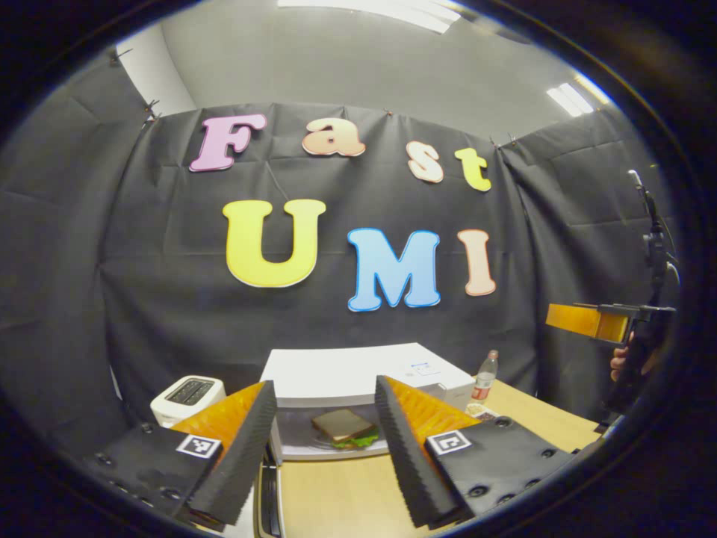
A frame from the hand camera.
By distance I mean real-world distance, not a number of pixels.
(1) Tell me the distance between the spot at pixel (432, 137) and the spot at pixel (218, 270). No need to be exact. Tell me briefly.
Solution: Best guess: 117 centimeters.
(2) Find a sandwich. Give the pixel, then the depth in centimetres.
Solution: (345, 429), 45 centimeters
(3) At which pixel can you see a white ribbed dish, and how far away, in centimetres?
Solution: The camera can't see the white ribbed dish from here.
